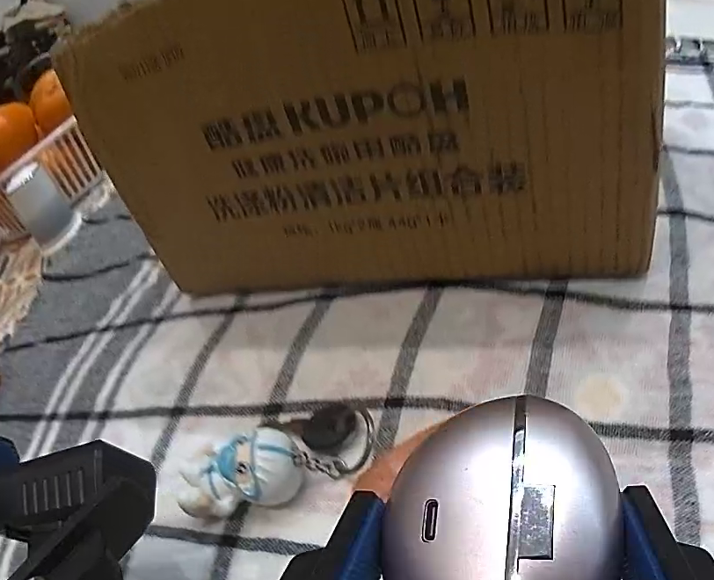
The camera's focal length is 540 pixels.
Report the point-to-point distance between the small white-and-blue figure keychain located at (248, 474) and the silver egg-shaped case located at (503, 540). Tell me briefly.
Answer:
About 0.107m apart.
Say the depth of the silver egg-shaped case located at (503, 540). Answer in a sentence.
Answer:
The camera is 0.085m from the silver egg-shaped case located at (503, 540).
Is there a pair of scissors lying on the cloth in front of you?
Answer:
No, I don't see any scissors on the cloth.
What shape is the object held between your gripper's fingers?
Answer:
It is rounded, like an egg.
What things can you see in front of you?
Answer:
Cardboard box, figure keychain, silvery rounded case, checked cloth, oranges, white basket
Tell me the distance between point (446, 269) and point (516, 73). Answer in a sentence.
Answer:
I get 0.093m.
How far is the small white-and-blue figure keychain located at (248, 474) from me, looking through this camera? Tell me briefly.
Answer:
0.171m or so.
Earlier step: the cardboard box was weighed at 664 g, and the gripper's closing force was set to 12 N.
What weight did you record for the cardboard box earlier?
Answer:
664 g
